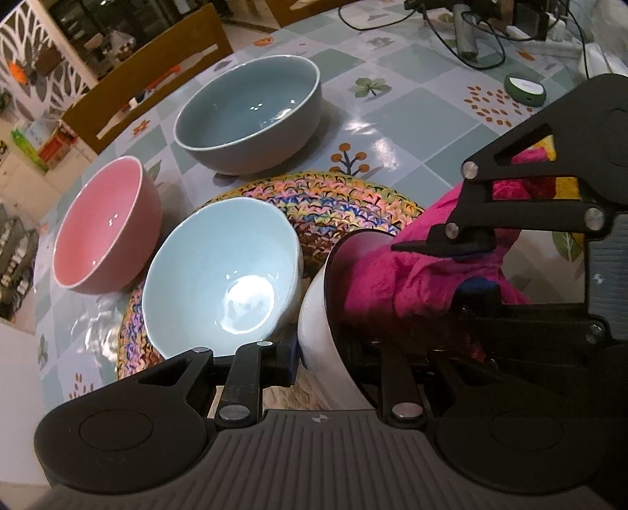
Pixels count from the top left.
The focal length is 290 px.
(1) Between the light-blue bowl at pixel (x=220, y=279) and the white bowl at pixel (x=322, y=314), what's the distance? Tell me briefly.
Solution: Roughly 5 in.
(2) Say whether the woven mat at pixel (x=334, y=196) is located less than 20 in from the camera that shot this. (yes/no)
Solution: Yes.
(3) How far into the scene is the light-blue bowl at pixel (x=220, y=279), counting from the camera? Tell me briefly.
Solution: Close to 9 in.
(4) Can you estimate how far pixel (x=400, y=296) is from the woven mat at pixel (x=334, y=196)? Tell me briefly.
Solution: Roughly 6 in.
(5) Hey, which is nearer the camera, the white bowl at pixel (x=322, y=314) or pixel (x=377, y=16)? Answer in a sentence.
Solution: It's the white bowl at pixel (x=322, y=314).
(6) Would you say pixel (x=245, y=301) lies more than 20 in from where the camera is? (yes/no)
Solution: No.
(7) Of the two, pixel (x=275, y=473) and pixel (x=181, y=169), which one is farther back? Tell me briefly.
Solution: Pixel (x=181, y=169).
(8) How much distance separates the camera from pixel (x=389, y=330)? Tell me briefly.
Solution: 5 in from the camera.
